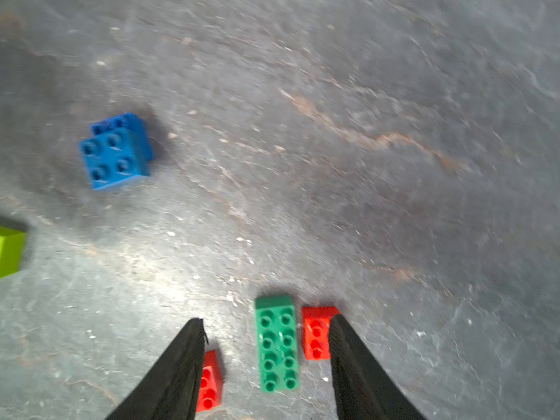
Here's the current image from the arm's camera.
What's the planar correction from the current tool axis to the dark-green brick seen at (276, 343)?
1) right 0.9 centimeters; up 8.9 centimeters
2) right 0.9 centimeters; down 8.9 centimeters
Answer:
2)
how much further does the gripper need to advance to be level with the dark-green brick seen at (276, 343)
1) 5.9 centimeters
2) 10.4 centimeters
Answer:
1)
